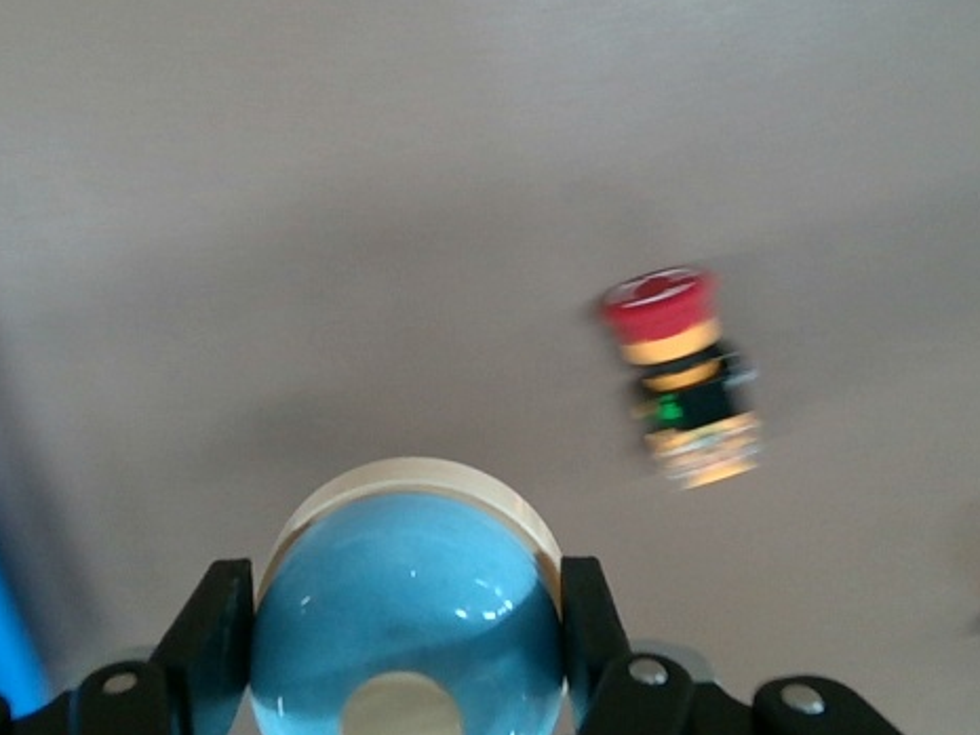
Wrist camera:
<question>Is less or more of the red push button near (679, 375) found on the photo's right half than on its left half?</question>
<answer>More</answer>
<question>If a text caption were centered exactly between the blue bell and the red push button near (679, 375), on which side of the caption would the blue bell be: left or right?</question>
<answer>Left</answer>
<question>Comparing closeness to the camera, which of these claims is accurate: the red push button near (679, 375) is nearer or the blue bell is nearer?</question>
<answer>The blue bell is nearer</answer>
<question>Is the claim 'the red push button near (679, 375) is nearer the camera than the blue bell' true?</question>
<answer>No</answer>
